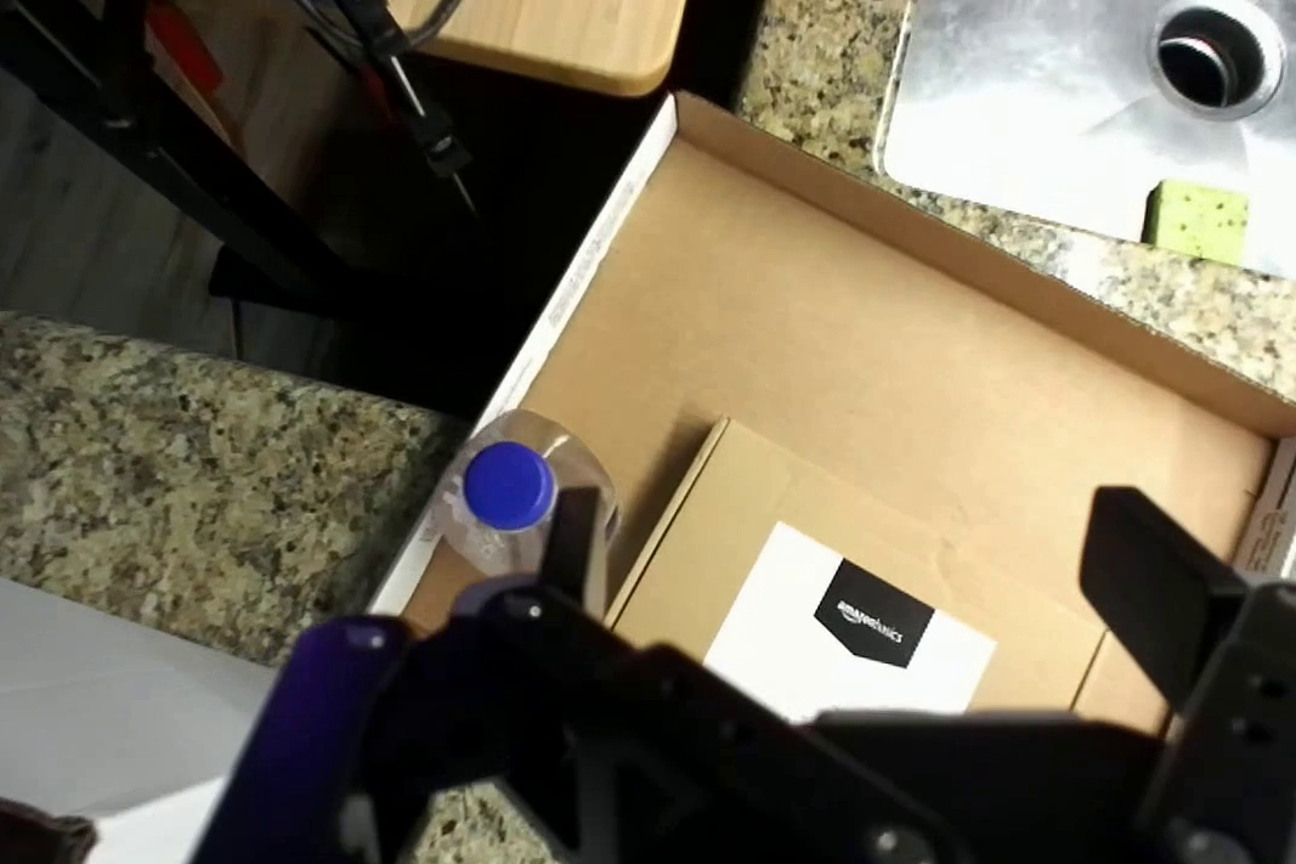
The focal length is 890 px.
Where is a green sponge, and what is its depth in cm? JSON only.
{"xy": [1207, 222], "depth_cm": 53.0}
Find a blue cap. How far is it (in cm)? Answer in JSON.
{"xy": [509, 486], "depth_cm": 30.2}
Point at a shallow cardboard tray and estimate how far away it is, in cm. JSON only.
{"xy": [788, 266], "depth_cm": 51.2}
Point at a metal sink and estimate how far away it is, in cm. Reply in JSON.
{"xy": [1031, 134], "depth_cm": 53.8}
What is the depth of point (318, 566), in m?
0.472
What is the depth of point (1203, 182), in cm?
53.7
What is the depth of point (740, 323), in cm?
50.5
